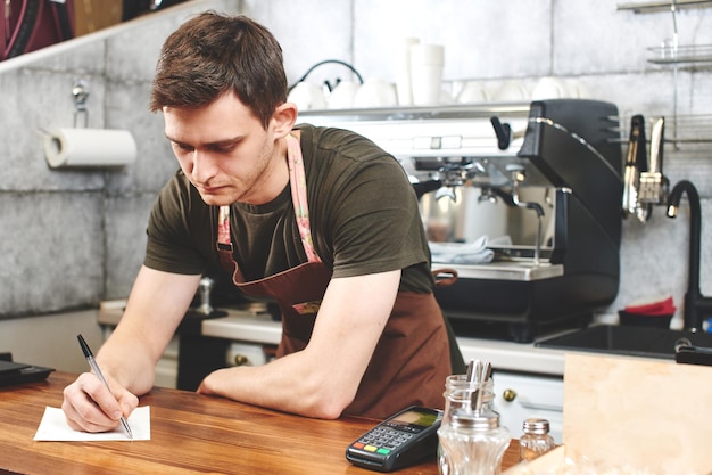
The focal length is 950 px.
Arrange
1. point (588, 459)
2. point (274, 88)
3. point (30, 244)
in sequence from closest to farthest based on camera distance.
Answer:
point (588, 459)
point (274, 88)
point (30, 244)

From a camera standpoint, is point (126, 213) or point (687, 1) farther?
point (126, 213)

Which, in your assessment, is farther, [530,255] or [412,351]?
[530,255]

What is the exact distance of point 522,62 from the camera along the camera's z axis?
3164 mm

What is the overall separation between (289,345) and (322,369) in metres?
0.45

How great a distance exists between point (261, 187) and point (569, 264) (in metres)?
1.20

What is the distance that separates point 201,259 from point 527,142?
3.11ft

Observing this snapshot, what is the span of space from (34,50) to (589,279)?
1.87m

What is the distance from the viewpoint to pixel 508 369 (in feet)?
8.28

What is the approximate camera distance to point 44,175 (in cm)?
308

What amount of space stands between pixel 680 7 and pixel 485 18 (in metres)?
0.65

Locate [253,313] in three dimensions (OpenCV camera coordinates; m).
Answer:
(-0.35, 0.26, 3.22)

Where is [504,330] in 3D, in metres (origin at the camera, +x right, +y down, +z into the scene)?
(0.42, 0.26, 2.71)

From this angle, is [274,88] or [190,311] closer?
[274,88]

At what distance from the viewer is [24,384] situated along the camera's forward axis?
1.85 meters

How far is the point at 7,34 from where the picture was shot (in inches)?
115

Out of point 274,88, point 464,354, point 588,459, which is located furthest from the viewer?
point 464,354

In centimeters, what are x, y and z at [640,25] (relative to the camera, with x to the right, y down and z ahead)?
(88, -66, 296)

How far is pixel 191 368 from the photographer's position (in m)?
3.04

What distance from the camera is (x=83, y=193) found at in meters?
3.24

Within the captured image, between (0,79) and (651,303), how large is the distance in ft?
6.82

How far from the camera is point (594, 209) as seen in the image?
276cm

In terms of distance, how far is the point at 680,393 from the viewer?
1.15 metres
